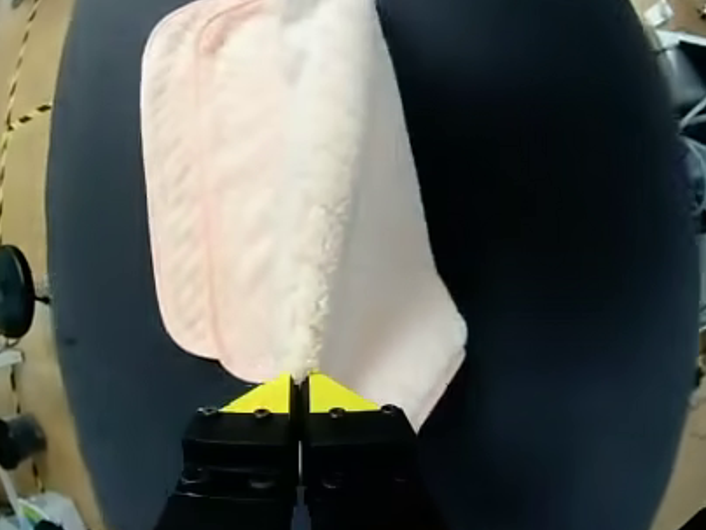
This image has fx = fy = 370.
Is the separation between the point at (34, 322) and the camera under 600 mm? Answer in JSON.
=> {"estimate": false}
Tell me the distance between the camera and the point at (430, 151). Measure in millimetres. Answer in JSON.
=> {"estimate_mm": 273}
I need to know which of the point at (16, 362) and the point at (172, 457) is farther from the camera. Answer in JSON.
=> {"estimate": "point at (16, 362)"}
Not the pixel distance, the real one: how far is the point at (233, 251) from the point at (130, 481)? Measure in millimetres. Answer in JSON.
=> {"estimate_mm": 299}
